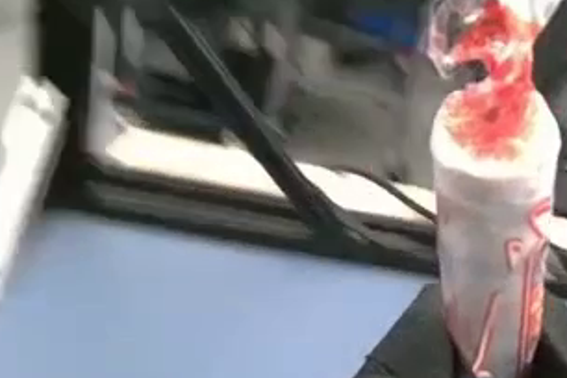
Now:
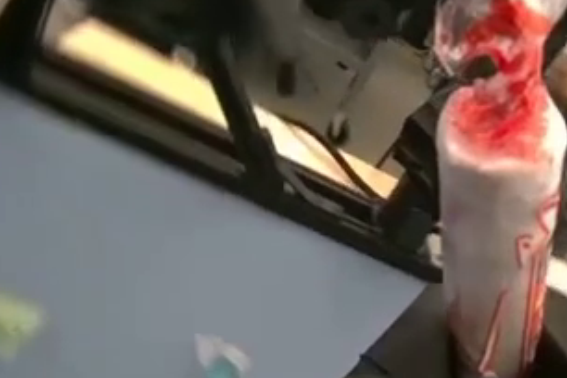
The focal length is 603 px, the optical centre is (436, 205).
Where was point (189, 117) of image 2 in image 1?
[252, 196]
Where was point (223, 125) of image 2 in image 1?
[280, 194]
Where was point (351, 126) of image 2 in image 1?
[408, 161]
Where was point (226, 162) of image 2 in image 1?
[294, 228]
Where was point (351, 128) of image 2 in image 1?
[409, 163]
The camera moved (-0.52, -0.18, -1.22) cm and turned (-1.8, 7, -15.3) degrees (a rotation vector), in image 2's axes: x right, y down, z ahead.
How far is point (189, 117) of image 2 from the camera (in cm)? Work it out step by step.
Same point in image 1: (252, 196)
Lens distortion: small
With the camera's turn undone = (252, 196) rotated by (1.8, -7, 15.3) degrees = (180, 116)
Shift in x = 180 - 189 = -9 px, too small to triangulate
Depth: about 54.3 cm
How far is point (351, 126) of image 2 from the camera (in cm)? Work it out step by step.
Same point in image 1: (408, 161)
Lens distortion: small
With the camera's turn undone = (408, 161) rotated by (1.8, -7, 15.3) degrees = (349, 126)
Shift in x = 349 - 351 = -2 px, too small to triangulate
Depth: about 270.6 cm
